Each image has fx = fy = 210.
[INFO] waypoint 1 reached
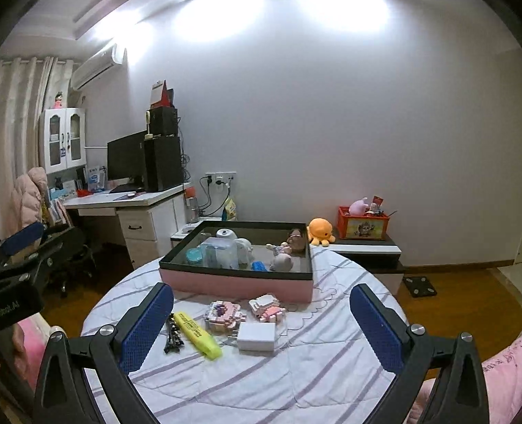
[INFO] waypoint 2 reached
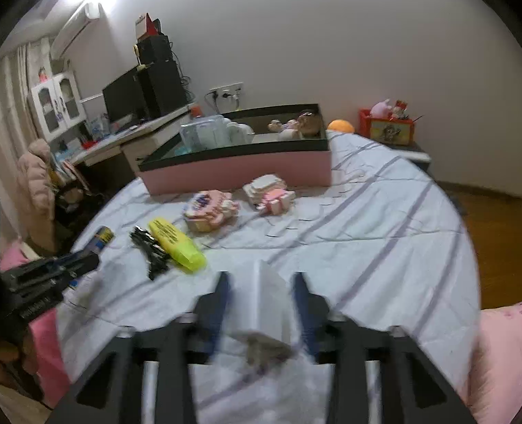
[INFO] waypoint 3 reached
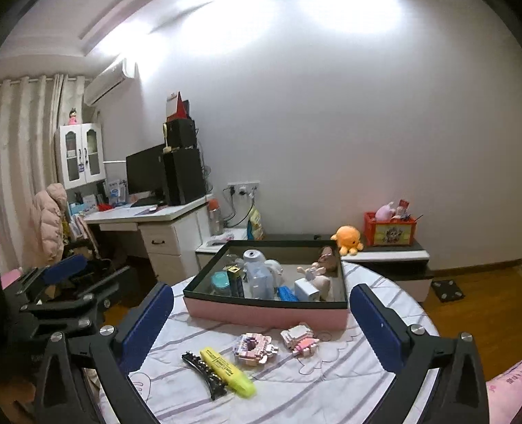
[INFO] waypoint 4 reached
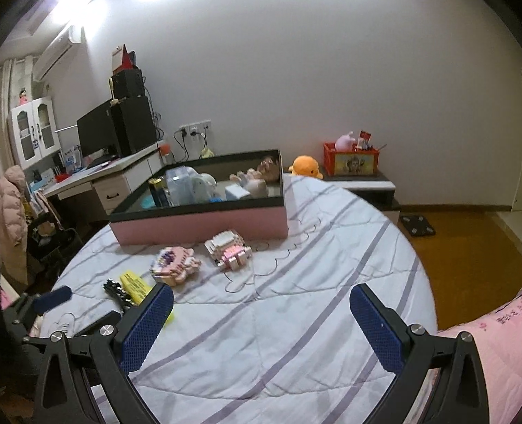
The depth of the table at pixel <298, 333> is 15.1 centimeters.
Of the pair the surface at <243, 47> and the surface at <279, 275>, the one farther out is the surface at <243, 47>.
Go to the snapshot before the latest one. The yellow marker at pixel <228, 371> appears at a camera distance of 21.4 centimeters.
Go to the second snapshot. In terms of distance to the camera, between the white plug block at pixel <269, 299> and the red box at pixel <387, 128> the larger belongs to the red box.
